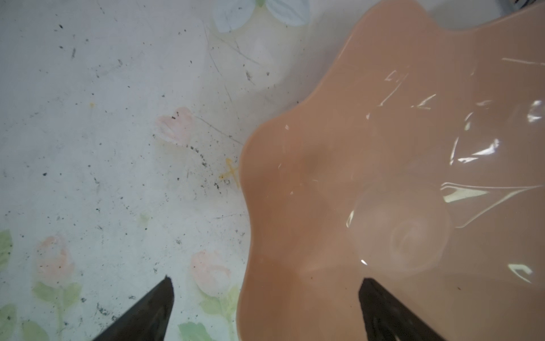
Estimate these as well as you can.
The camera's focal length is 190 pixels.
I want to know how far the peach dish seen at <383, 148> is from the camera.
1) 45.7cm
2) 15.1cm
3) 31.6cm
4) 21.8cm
2
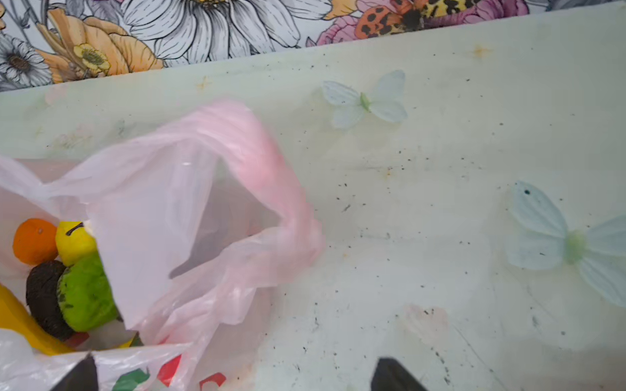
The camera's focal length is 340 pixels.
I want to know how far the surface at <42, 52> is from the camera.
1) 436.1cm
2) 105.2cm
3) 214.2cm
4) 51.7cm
4
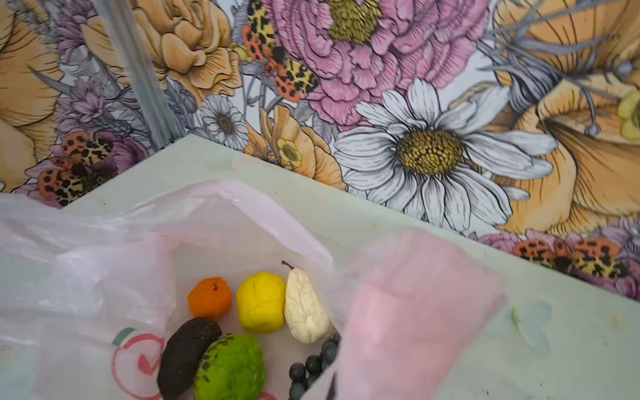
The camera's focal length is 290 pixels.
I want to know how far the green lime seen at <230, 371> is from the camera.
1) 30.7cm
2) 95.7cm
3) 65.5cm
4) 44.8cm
1
